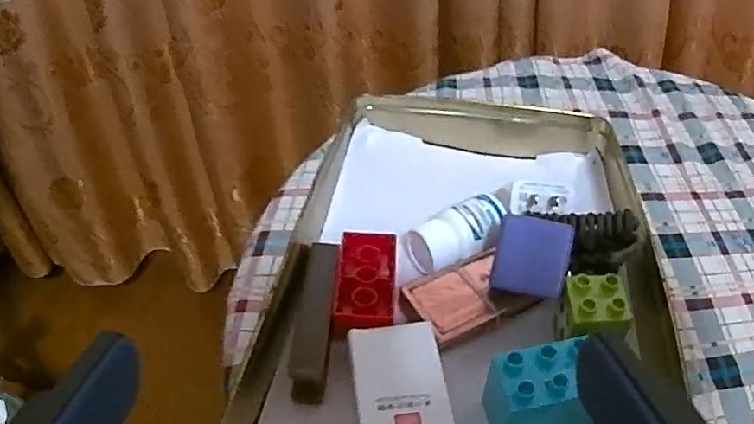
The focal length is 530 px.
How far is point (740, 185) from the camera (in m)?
0.358
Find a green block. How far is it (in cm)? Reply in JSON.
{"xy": [594, 302], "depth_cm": 23.3}
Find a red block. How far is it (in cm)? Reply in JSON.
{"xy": [363, 302], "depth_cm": 27.5}
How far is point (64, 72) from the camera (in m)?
0.816
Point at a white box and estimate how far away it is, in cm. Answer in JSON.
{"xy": [406, 423], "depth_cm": 20.5}
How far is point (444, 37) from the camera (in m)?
0.711
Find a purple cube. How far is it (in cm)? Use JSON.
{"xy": [532, 251], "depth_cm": 25.9}
